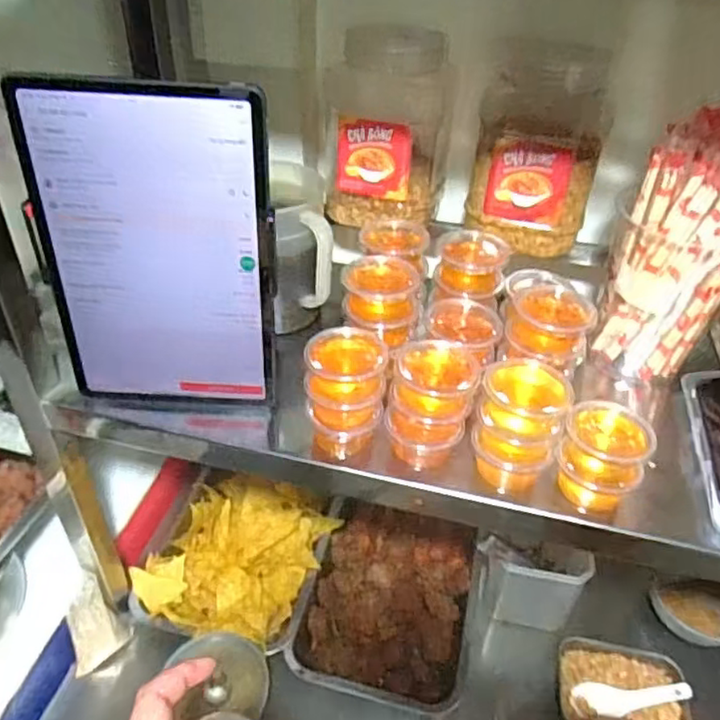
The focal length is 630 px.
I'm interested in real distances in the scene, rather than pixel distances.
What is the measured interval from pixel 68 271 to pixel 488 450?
13.29 inches

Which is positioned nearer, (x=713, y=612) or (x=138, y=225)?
(x=138, y=225)

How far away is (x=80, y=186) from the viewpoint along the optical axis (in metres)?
0.430

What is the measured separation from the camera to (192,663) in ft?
1.328

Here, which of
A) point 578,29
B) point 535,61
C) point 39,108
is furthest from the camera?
point 578,29

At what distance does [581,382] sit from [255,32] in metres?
0.461

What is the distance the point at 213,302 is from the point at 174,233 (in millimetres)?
59

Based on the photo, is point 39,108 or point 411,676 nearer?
point 39,108

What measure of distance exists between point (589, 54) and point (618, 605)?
0.688m

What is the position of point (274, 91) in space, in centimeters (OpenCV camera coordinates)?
(-8.5, -26.7, 62.9)

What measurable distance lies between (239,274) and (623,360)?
358mm

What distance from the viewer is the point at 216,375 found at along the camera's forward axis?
52.1 centimetres

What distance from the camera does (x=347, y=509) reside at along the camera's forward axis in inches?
34.35

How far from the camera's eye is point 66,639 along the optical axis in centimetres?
70.7

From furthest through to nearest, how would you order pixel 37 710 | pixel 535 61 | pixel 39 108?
pixel 37 710 > pixel 535 61 > pixel 39 108

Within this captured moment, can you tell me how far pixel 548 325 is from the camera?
477 millimetres

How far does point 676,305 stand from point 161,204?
414mm

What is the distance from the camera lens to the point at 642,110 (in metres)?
0.606

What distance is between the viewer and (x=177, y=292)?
482 millimetres

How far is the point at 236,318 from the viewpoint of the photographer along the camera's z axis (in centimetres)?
48.8

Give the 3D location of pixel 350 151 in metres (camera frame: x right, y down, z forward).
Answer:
(-0.009, -0.195, 0.589)

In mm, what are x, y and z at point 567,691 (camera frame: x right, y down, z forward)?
(230, 368, 702)
